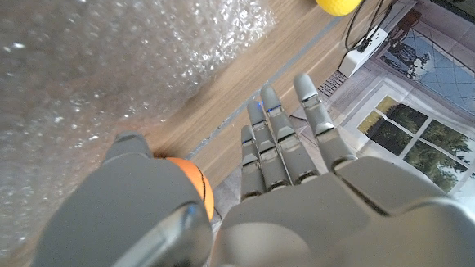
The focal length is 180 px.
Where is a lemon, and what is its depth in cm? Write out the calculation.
Pixel: (338, 1)
Opposite edges: (317, 2), (359, 2)
Apparent size = 359 - 317 = 42 px
Real size: about 4.8 cm
Distance = focal length * real size / apparent size = 180 * 4.8 / 42 = 20.6 cm
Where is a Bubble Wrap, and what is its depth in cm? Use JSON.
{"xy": [113, 52], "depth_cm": 13.0}
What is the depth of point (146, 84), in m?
0.164
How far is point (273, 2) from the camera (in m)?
0.204
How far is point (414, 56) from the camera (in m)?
0.583
